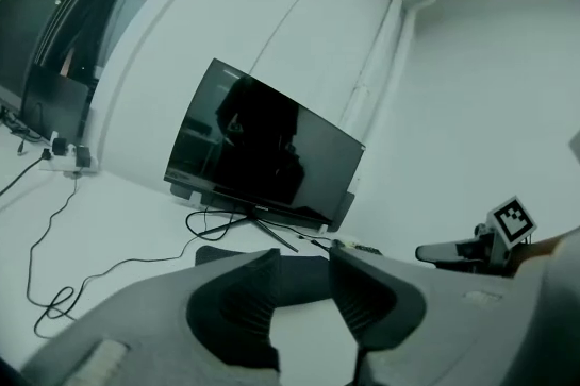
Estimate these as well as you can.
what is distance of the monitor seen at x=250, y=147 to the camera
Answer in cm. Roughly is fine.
Around 46 centimetres.
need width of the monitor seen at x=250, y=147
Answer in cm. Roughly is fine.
Best guess: 38 centimetres.
